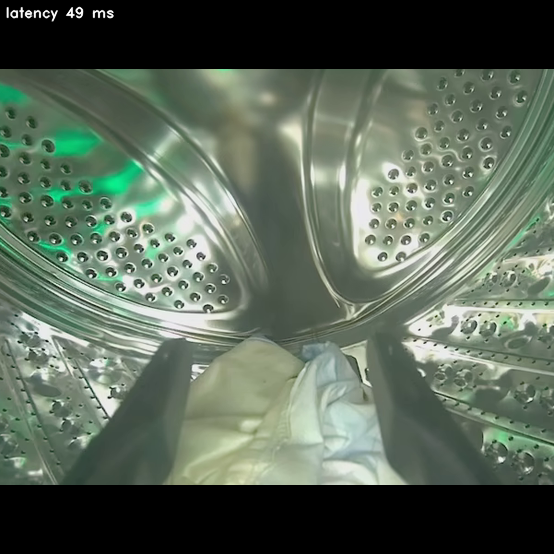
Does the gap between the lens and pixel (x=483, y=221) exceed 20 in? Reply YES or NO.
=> NO.
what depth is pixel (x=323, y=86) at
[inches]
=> 11.9
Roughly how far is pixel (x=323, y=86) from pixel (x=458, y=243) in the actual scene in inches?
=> 6.1
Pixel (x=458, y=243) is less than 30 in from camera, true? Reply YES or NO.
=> YES.
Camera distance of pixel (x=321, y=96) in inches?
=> 11.9
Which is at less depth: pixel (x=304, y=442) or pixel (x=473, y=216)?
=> pixel (x=304, y=442)
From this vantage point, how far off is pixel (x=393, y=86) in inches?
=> 12.4
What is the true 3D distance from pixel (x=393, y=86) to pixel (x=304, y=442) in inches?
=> 9.8
